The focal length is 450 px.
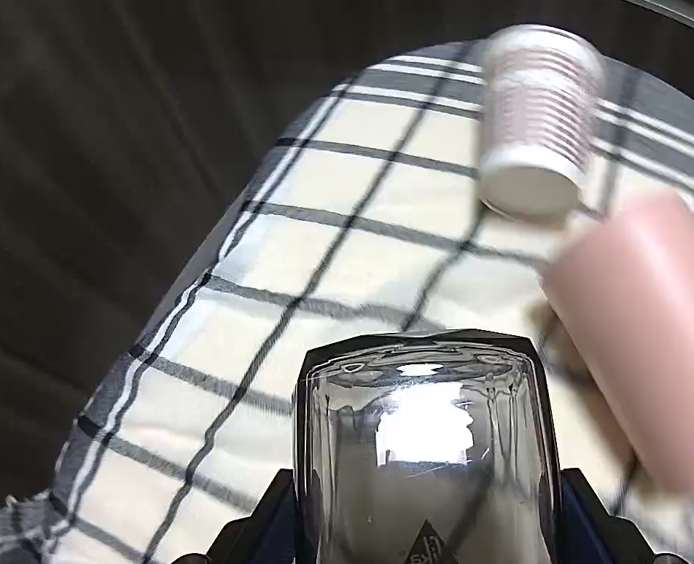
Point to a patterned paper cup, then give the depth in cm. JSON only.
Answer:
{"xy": [539, 124], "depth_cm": 18.6}

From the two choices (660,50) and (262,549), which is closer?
(262,549)

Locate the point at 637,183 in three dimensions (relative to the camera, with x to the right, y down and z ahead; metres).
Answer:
(0.167, -0.066, 0.223)

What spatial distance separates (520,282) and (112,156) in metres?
0.582

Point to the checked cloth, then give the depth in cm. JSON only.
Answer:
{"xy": [306, 269], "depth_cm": 23.3}

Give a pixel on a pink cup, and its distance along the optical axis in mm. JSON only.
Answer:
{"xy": [663, 342], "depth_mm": 121}

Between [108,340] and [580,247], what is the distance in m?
0.718

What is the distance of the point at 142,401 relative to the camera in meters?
0.217

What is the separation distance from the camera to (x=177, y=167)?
2.233 feet

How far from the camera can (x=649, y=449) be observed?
0.415 feet

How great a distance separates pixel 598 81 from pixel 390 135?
0.129 meters

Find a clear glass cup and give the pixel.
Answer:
(434, 517)

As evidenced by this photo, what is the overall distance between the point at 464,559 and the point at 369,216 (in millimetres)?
189

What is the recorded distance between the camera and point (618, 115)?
0.254m

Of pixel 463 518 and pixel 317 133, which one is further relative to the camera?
pixel 317 133

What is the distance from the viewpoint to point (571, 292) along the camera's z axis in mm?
148

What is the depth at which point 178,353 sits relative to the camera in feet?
0.740

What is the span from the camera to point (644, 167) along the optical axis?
9.00 inches

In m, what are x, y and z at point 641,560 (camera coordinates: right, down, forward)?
(0.053, 0.050, 0.057)

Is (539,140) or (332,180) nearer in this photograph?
(539,140)

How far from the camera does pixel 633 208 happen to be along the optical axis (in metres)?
0.132
